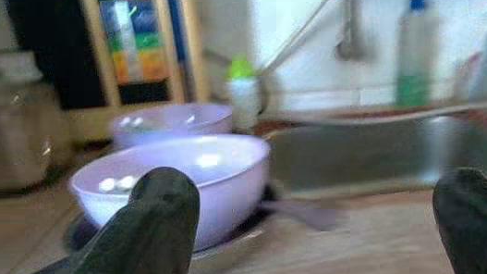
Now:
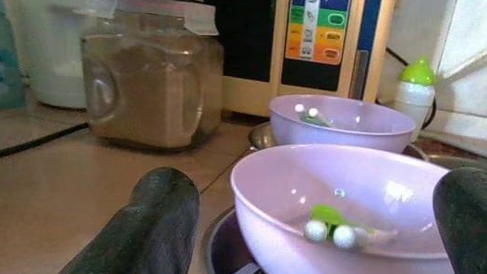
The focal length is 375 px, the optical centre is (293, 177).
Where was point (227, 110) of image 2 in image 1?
[79, 141]
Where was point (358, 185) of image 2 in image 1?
[187, 165]
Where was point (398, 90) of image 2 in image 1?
[228, 86]
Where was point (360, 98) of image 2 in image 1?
[194, 101]
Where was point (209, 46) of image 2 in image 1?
[36, 89]
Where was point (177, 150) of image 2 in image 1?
[36, 186]
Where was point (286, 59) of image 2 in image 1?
[118, 84]
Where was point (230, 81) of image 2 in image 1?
[73, 115]
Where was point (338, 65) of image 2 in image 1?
[167, 78]
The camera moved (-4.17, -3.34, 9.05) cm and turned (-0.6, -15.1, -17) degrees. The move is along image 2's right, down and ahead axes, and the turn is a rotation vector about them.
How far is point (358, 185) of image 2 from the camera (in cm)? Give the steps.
In image 1: (187, 165)
Lens distortion: small
Corrected for the turn = (187, 165) rotated by (0.6, 15.1, 17) degrees = (295, 146)
Shift in x = 295 - 358 = -63 px
Pixels from centre = 295 - 293 = 2 px
Depth = (focal length * move right - pixels from centre * move ahead) / shift = (375 * (-4.17) - 2 * 9.05) / (-63) = (-1563.75 - 18.1) / (-63) = -1581.85 / (-63) = 25.1 cm
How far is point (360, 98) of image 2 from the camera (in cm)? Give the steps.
In image 1: (194, 101)
Lens distortion: small
Corrected for the turn = (194, 101) rotated by (0.6, 15.1, 17) degrees = (320, 88)
Shift in x = 320 - 360 = -40 px
Pixels from centre = 320 - 293 = 27 px
Depth = (focal length * move right - pixels from centre * move ahead) / shift = (375 * (-4.17) - 27 * 9.05) / (-40) = (-1563.75 - 244.35) / (-40) = -1808.1 / (-40) = 45.2 cm
